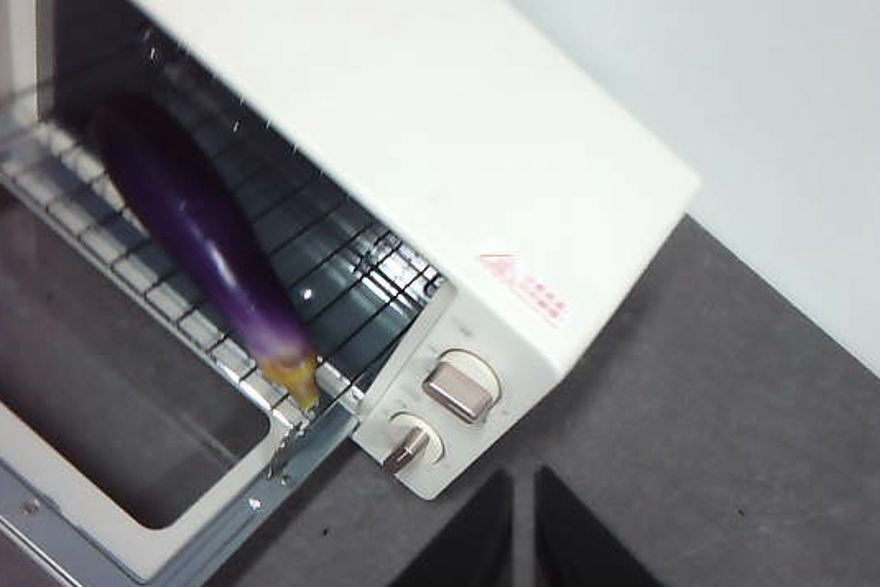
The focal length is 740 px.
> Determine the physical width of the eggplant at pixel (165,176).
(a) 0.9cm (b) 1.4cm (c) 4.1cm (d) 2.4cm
c
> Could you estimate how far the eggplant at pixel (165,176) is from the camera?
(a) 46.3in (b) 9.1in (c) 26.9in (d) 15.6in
d
